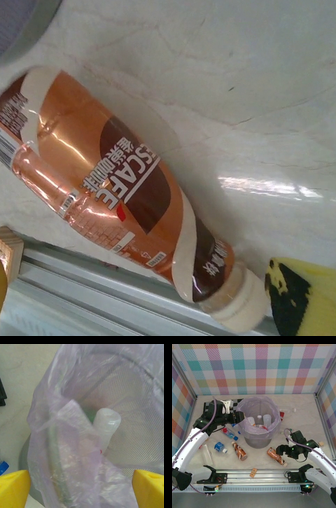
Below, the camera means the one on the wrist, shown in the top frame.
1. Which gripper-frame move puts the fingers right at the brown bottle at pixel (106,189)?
12mm to the left, 12mm up and 35mm forward
